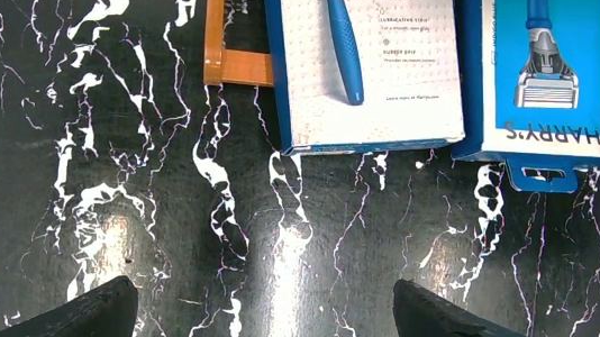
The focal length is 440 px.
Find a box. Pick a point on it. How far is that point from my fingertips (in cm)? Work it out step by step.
Where the fingertips would meet: pixel (267, 290), depth ≈ 14.9 cm
Box: pixel (398, 1), depth ≈ 26.8 cm
Forward = object depth − fingertip depth = 26.8 − 14.9 = 11.9 cm
Right of the fingertips ≈ 7.9 cm
Down from the fingertips ≈ -16.2 cm
Distance = √(forward² + right² + down²) = √(11.9² + 7.9² + (-16.2)²) = 21.6 cm
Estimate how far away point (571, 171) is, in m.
0.295
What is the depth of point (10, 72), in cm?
29.1
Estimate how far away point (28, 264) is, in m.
0.296
